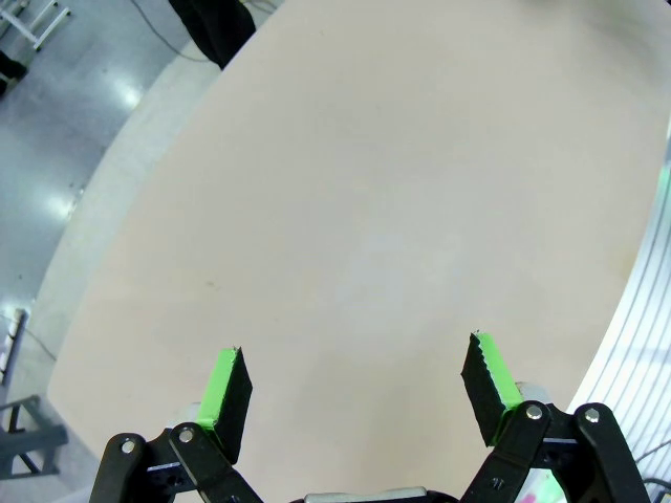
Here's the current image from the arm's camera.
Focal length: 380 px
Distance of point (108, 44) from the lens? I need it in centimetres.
169.8 cm
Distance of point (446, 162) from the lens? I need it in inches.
16.6 in
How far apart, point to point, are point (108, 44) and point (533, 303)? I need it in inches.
95.0 in
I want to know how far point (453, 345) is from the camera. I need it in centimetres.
38.7 cm
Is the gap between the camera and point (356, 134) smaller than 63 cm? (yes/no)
yes
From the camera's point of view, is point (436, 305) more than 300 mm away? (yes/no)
yes
